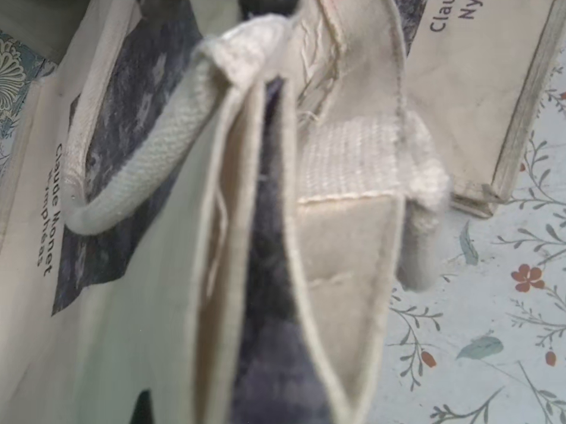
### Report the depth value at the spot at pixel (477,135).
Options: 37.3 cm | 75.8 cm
37.3 cm

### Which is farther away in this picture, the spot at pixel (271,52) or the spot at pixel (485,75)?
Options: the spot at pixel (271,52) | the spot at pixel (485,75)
the spot at pixel (485,75)

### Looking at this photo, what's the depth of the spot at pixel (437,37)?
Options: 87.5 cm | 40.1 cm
40.1 cm

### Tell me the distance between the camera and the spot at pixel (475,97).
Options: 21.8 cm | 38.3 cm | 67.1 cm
38.3 cm

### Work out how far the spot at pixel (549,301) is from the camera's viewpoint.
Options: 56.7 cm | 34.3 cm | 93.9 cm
34.3 cm

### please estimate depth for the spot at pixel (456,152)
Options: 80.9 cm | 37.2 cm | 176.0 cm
37.2 cm

